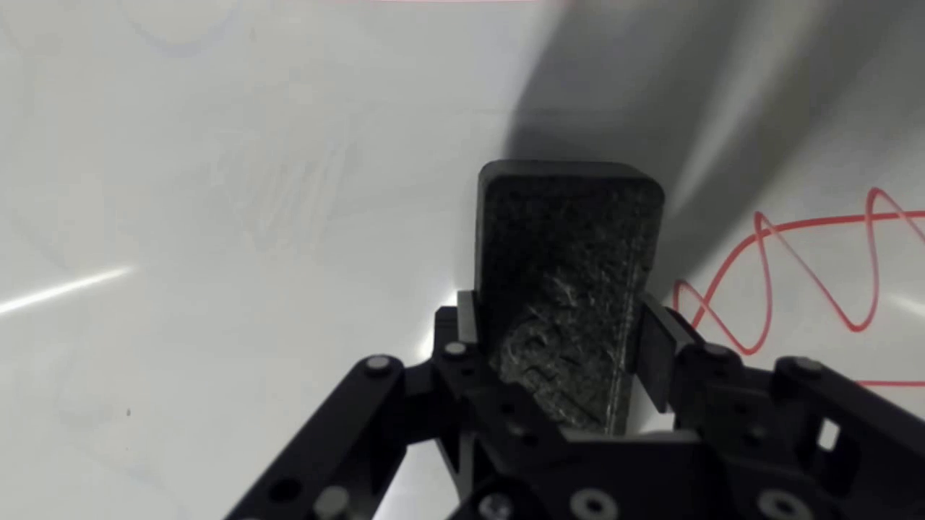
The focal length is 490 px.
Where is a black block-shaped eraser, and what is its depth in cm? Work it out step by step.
Location: (571, 238)
Endpoints: (474, 274), (637, 303)
Size in pixels = √((637 - 474)² + (303 - 274)²) = 166 px
Actual size ≈ 4.9 cm
Depth = focal length · actual size / size in pixels = 490 · 4.9 / 166 = 14.5 cm
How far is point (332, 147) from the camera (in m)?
0.181
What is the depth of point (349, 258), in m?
0.190
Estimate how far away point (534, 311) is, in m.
0.147
